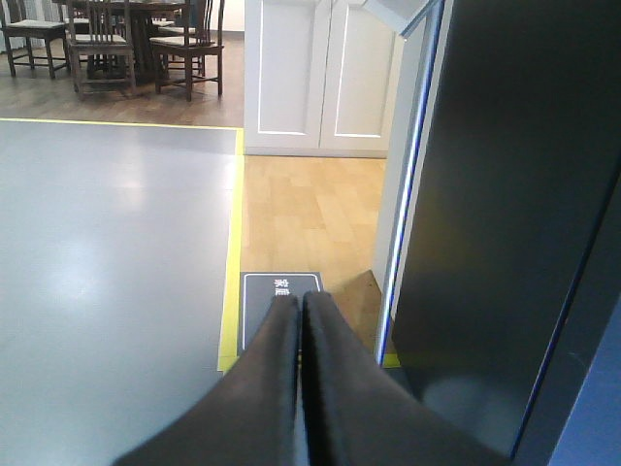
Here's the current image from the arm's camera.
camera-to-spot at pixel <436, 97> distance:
115 centimeters.
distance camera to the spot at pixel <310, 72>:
272 centimeters.
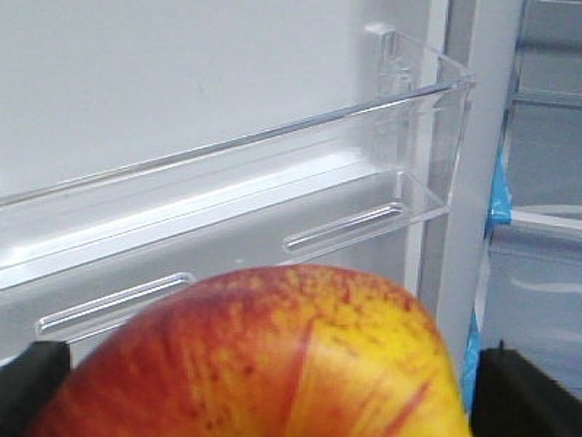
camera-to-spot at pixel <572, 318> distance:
116 centimeters.
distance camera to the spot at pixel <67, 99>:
35 centimeters.
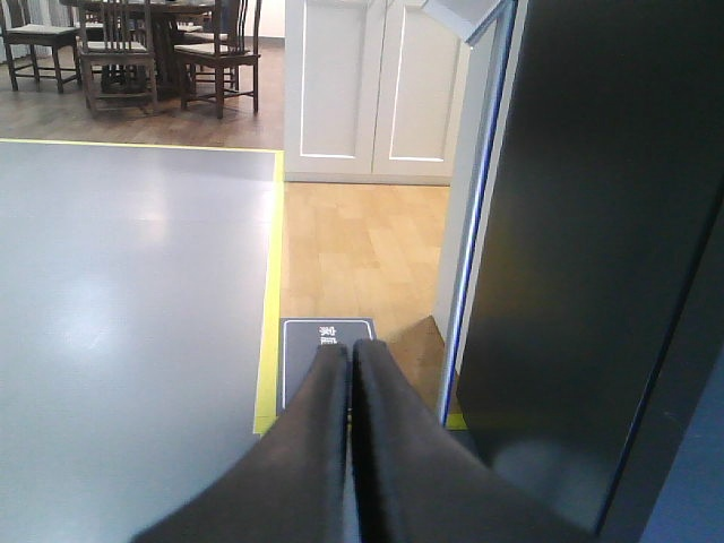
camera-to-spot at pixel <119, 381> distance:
151 centimeters.
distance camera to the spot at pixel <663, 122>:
65 centimeters.
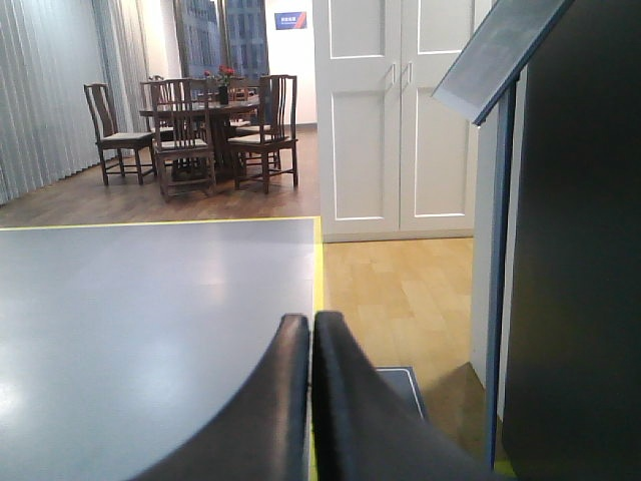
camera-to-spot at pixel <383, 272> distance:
251 centimeters.
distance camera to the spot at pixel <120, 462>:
117 centimeters.
